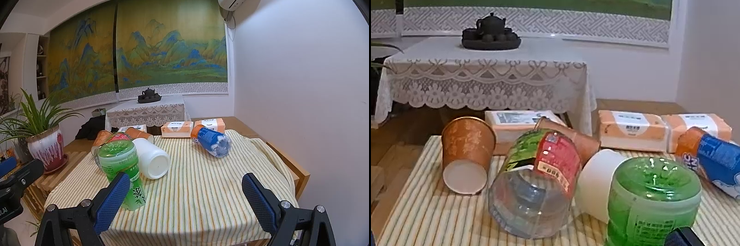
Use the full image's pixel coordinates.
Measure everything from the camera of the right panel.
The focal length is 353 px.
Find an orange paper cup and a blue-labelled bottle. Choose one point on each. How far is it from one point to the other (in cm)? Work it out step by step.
Orange paper cup: at (467, 153), depth ≈ 40.4 cm
Blue-labelled bottle: at (724, 161), depth ≈ 41.1 cm
Gap across the image ≈ 33.5 cm
Depth gap = 41.1 − 40.4 = 0.7 cm
Straight-line distance = √(gap across the image² + depth gap²) = √(33.5² + 0.7²) = 33.5 cm
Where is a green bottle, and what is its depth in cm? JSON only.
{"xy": [642, 236], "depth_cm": 21.6}
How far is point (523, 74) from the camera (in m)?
1.192
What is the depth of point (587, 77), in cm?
118.7
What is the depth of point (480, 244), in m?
0.330
